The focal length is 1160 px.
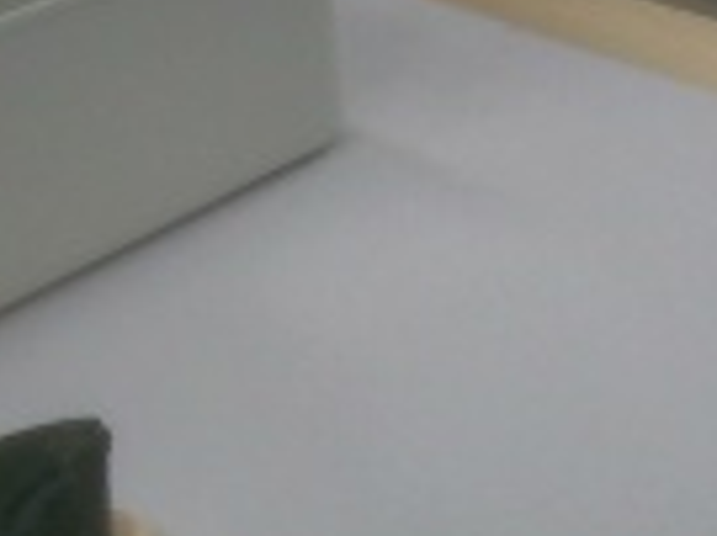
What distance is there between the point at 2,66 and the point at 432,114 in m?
0.18

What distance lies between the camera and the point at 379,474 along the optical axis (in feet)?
1.03

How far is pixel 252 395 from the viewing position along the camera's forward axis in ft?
1.14

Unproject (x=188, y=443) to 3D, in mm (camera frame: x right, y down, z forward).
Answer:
(-48, 51, 335)

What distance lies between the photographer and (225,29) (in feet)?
1.34

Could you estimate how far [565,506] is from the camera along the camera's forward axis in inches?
11.55

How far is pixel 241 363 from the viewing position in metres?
0.36

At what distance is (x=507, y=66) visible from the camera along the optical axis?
19.98 inches

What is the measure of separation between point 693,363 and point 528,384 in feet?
0.16

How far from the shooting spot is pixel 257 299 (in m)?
0.39

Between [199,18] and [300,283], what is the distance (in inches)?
3.71

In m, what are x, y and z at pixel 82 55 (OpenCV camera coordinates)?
(-0.085, -0.065, 0.379)

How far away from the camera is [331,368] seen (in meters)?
0.35

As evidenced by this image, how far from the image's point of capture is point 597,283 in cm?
37.1

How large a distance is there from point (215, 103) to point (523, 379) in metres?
0.15

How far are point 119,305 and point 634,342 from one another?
0.563ft

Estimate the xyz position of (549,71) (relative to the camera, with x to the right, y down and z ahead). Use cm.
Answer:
(8.2, -8.2, 50.0)
